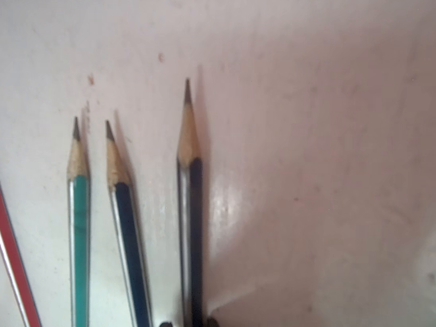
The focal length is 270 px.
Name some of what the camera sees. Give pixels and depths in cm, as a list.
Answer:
- red pencil (4, 226): 11.9 cm
- black pencil (191, 226): 8.0 cm

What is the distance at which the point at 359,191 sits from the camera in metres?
0.07

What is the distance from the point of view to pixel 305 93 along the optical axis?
6.4cm

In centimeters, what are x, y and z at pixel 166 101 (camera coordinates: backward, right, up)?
(-7.6, -1.5, 1.6)

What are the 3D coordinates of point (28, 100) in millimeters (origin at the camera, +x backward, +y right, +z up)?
(-95, -71, 22)

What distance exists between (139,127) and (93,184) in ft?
0.10

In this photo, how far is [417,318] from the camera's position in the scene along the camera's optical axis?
6.8 cm

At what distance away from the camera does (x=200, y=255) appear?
84 millimetres

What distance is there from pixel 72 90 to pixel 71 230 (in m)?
0.05

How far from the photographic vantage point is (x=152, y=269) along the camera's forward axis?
9.5 centimetres

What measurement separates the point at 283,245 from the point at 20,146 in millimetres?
107

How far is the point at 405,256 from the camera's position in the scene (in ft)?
0.21

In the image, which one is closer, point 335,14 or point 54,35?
point 335,14

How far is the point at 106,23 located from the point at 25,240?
0.11 m

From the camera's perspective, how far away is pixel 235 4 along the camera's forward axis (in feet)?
0.21

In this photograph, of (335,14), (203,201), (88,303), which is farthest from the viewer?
(88,303)

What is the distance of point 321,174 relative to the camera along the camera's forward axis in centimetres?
6.7
